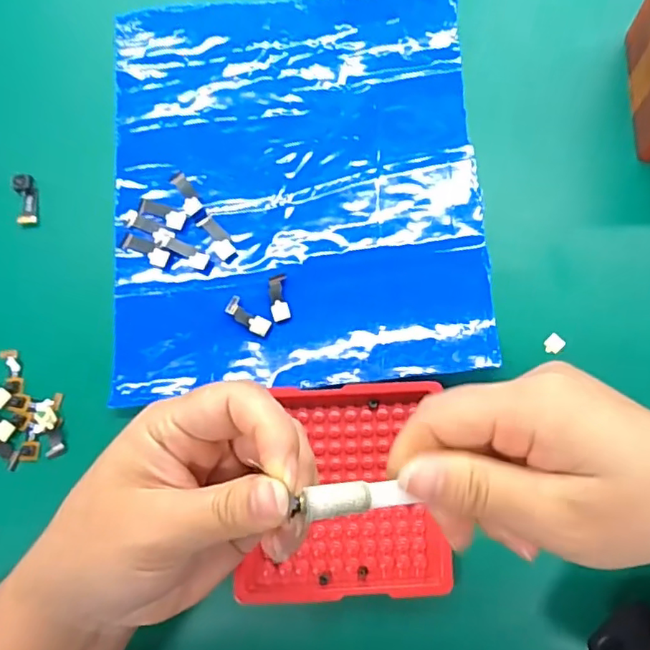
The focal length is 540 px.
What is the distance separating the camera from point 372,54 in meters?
0.328

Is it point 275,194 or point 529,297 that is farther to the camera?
point 275,194

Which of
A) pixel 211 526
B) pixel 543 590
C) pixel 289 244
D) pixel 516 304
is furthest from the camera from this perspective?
pixel 289 244

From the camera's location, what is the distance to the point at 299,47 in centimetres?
33.8

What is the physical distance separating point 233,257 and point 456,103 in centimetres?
15.0

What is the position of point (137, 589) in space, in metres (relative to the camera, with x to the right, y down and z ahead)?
(-0.060, 0.087, 0.180)

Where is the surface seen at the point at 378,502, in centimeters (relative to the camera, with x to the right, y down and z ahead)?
(1.8, 5.7, 16.9)

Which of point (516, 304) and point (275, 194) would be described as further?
point (275, 194)

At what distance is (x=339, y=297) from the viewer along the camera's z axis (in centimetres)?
29.2

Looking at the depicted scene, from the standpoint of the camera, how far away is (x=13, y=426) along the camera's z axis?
294mm

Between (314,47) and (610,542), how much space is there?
304mm

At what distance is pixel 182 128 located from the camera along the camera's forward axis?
0.335 meters

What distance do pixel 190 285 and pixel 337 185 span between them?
94 millimetres

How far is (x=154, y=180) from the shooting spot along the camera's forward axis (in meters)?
0.328

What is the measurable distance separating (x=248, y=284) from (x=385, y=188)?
9.0 cm

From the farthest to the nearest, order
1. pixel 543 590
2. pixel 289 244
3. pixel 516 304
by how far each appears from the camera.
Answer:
pixel 289 244 > pixel 516 304 > pixel 543 590

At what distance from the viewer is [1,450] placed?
0.292 metres

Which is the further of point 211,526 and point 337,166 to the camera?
point 337,166

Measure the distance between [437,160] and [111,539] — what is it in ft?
0.777

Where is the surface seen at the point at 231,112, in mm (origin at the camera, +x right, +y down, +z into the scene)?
(-48, -116, 336)

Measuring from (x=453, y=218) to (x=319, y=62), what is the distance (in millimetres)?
120

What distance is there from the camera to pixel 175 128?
0.335 meters

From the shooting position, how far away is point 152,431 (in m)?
0.197
